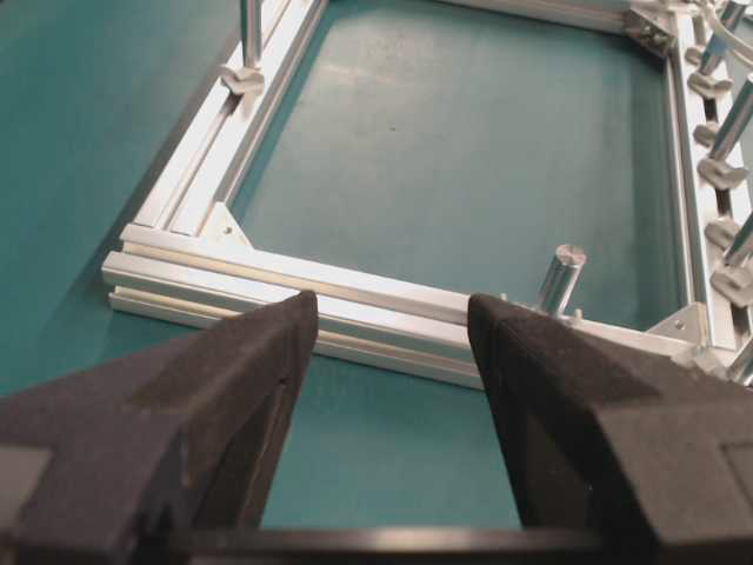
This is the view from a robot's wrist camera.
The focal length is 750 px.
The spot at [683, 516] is 24 cm above the table.
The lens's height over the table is 29 cm.
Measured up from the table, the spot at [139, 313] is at 0 cm.
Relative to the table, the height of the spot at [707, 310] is 2 cm.
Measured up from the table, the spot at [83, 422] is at 23 cm.
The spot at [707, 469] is 24 cm above the table.
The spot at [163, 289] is 2 cm above the table.
